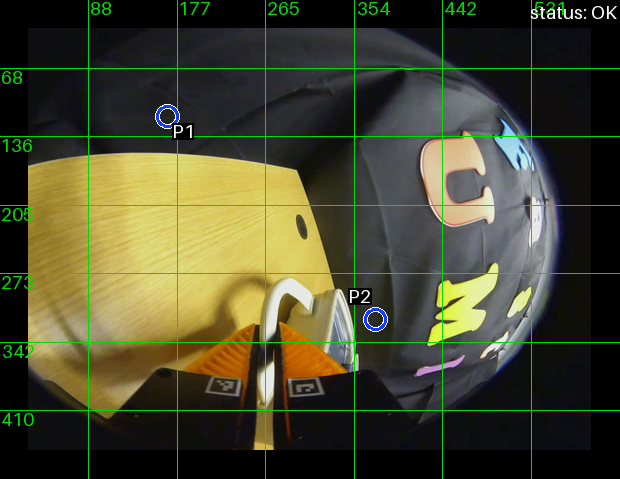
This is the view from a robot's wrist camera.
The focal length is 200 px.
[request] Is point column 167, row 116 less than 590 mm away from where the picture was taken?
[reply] yes
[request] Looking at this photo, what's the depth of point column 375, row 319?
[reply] roughly 585 mm
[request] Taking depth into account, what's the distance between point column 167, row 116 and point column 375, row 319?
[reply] roughly 878 mm
